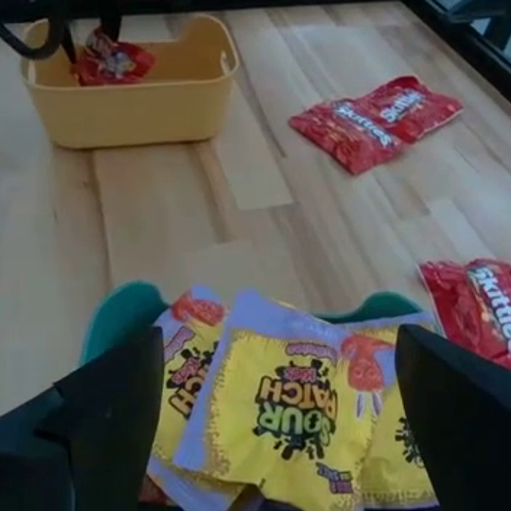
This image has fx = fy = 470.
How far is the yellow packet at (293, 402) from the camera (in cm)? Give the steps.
Real size ≈ 7.6 cm
Edges: (261, 493), (323, 320)
Apparent size = √((323 - 261)² + (493 - 320)²) = 184 px
Distance = focal length · real size / apparent size = 470 · 7.6 / 184 = 19.4 cm
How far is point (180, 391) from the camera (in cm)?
19.5
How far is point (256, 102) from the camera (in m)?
0.416
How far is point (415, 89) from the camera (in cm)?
43.3
